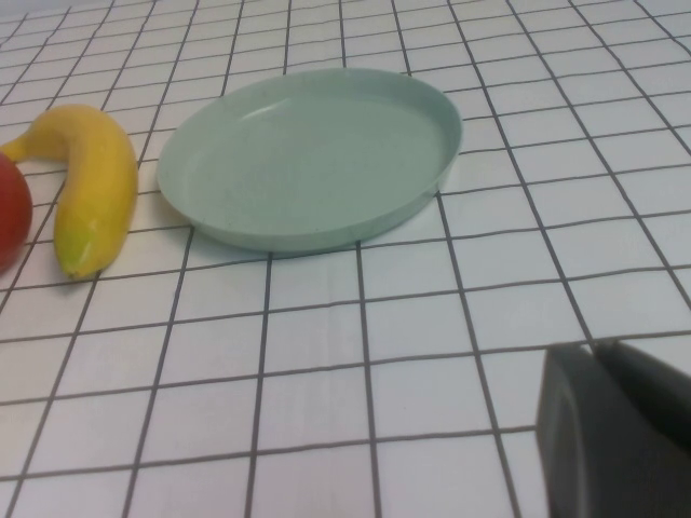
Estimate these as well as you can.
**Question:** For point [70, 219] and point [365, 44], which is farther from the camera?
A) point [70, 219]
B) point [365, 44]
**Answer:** B

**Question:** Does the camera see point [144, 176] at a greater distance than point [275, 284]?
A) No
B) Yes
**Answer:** B

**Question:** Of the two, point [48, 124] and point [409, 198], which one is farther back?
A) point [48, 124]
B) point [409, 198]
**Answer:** A

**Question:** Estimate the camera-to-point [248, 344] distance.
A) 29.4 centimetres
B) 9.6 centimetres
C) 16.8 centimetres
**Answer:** A

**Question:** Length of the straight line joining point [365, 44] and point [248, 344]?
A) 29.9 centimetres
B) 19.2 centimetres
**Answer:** A

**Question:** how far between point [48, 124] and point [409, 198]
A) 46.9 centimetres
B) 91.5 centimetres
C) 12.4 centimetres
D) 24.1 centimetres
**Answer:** D

